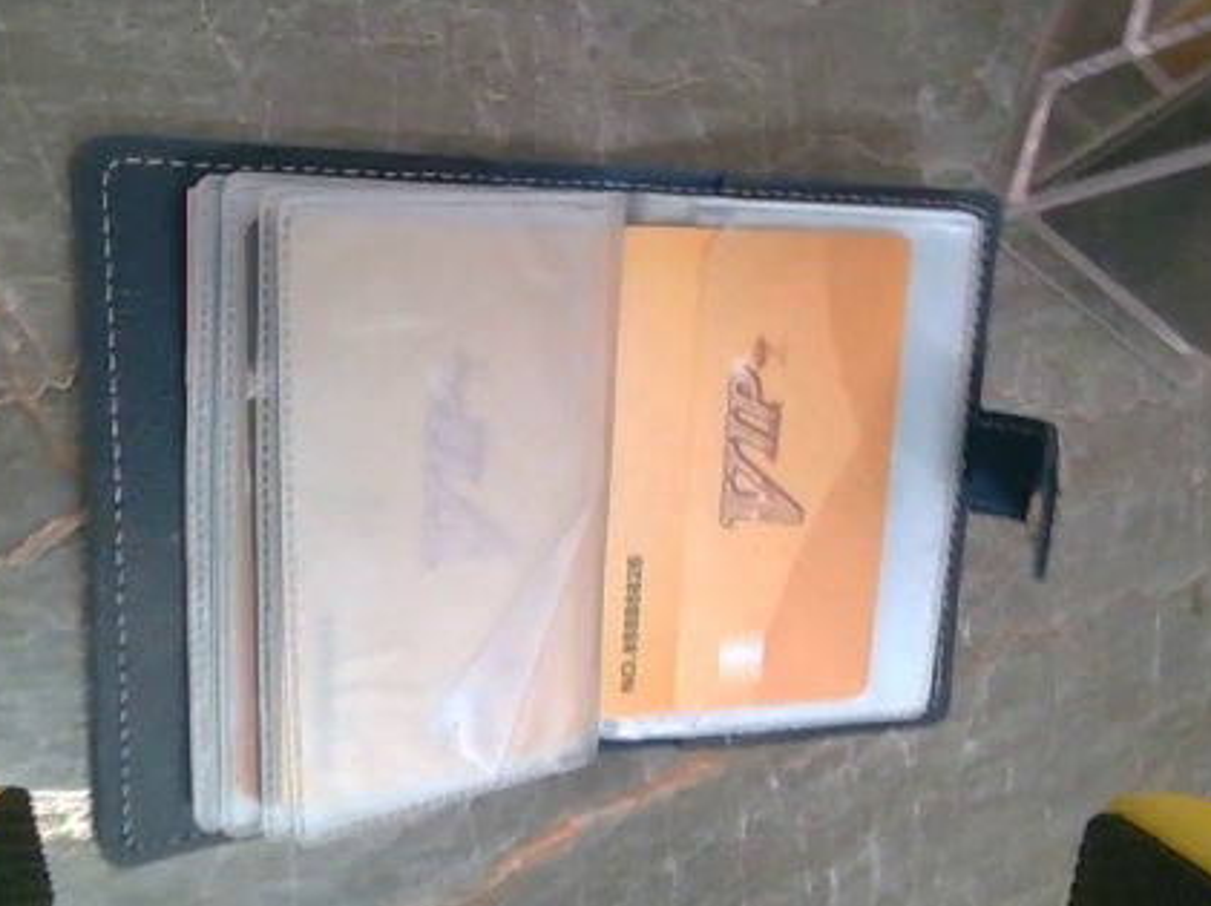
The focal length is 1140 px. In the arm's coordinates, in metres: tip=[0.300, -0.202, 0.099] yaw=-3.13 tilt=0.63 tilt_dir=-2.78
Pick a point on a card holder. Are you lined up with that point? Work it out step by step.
Card holder: pixel (156, 539)
Going straight down, the gripper lands at: (249, 572)
Offset right in the image ~ -0.010 m
Offset up in the image ~ 0.006 m
Image right, in the arm's axes = (cos(yaw), sin(yaw)) = (cos(-3.13), sin(-3.13)) = (-1.000, -0.012)
Image up, in the arm's axes = (-sin(yaw), cos(yaw)) = (0.012, -1.000)
Move = offset right * image right + offset up * image up = -0.010 * (-1.000, -0.012) + 0.006 * (0.012, -1.000) = (0.010, -0.006) m
New position = tip + move = (0.300, -0.202) + (0.010, -0.006) = (0.310, -0.208) m
Length of the move = sqrt(0.010**2 + (-0.006)**2) = 0.012 m
Lined up (within 0.02 m)? 0.012 < 0.02, so yes
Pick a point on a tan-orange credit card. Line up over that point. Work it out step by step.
Tan-orange credit card: pixel (760, 496)
Going straight down, the gripper lands at: (249, 572)
Offset right in the image ~ 0.089 m
Offset up in the image ~ -0.004 m
Image right, in the arm's axes = (cos(yaw), sin(yaw)) = (cos(-3.13), sin(-3.13)) = (-1.000, -0.012)
Image up, in the arm's axes = (-sin(yaw), cos(yaw)) = (0.012, -1.000)
Move = offset right * image right + offset up * image up = 0.089 * (-1.000, -0.012) + (-0.004) * (0.012, -1.000) = (-0.089, 0.003) m
New position = tip + move = (0.300, -0.202) + (-0.089, 0.003) = (0.211, -0.199) m
Length of the move = sqrt((-0.089)**2 + 0.003**2) = 0.089 m
Lined up before the move (within 0.02 m)? 0.089 >= 0.02, so no
